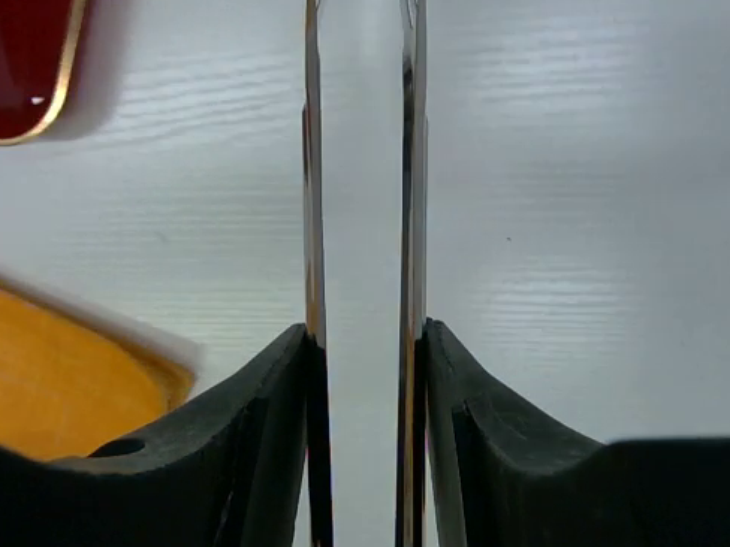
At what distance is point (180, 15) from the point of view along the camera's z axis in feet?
0.766

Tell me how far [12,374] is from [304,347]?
0.714 ft

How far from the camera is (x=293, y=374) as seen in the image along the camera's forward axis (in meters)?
0.115

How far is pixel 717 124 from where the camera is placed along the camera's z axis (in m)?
0.222

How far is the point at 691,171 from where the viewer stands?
22.8cm

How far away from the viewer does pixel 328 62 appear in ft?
0.761

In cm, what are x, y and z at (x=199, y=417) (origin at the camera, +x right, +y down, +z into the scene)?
(-2.4, 2.1, 8.9)

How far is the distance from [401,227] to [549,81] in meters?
0.082

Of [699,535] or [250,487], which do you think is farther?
[250,487]

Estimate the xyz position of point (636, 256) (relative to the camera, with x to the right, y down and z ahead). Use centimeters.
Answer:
(11.3, -0.7, 24.0)

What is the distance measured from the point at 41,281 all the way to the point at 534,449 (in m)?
0.261

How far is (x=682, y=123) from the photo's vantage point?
224 millimetres

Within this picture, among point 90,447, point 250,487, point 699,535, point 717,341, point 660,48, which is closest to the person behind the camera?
point 699,535

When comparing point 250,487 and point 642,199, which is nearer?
point 250,487

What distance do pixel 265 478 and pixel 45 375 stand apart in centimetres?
23.2

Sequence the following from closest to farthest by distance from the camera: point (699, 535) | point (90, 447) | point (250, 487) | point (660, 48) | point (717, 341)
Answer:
point (699, 535) → point (250, 487) → point (660, 48) → point (717, 341) → point (90, 447)

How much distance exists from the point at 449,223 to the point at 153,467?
0.638 feet

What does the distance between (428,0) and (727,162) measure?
0.134 meters

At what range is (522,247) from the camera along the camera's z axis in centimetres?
24.4

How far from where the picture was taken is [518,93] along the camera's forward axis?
0.747ft

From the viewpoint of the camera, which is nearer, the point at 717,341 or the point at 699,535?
the point at 699,535

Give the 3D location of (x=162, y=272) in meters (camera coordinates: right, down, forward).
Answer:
(-0.089, 0.000, 0.264)

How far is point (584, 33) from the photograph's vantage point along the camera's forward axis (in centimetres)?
21.9
